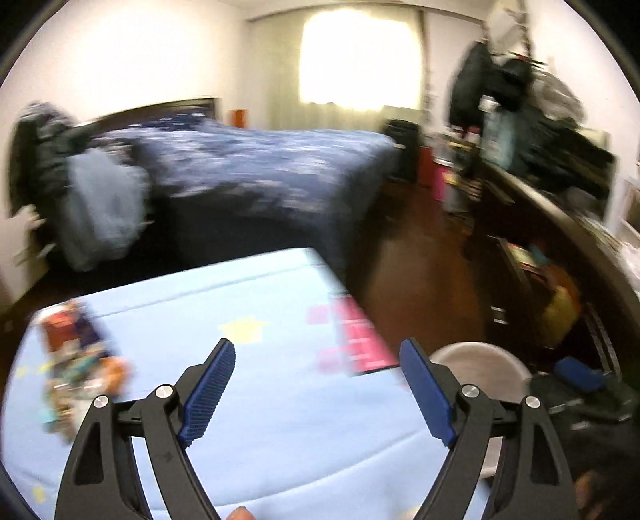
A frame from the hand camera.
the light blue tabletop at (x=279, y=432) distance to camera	0.171 m.
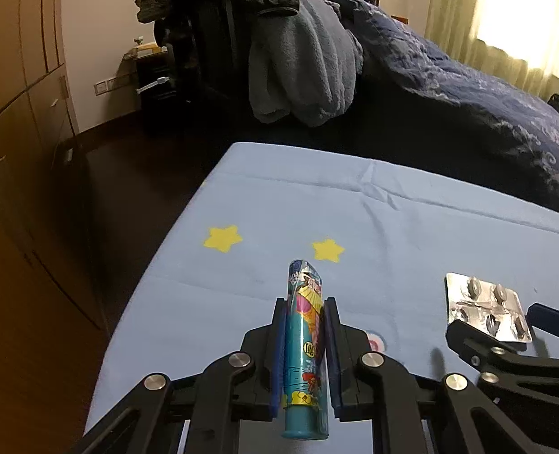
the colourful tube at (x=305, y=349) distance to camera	0.095 m.
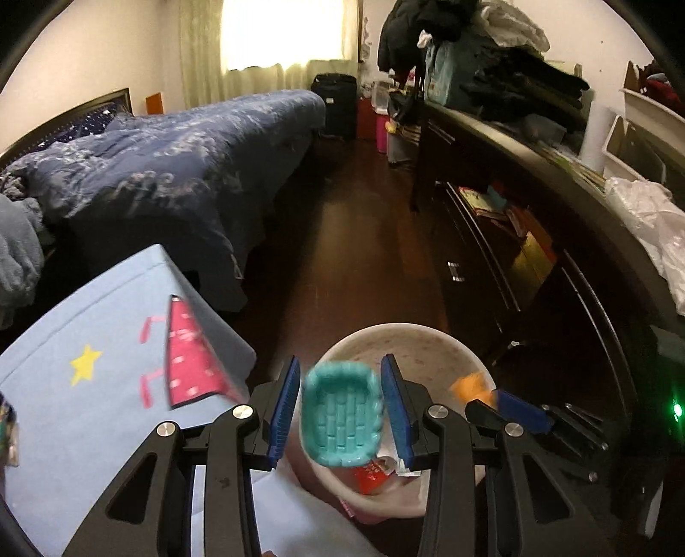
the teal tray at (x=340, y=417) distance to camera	0.101 m.
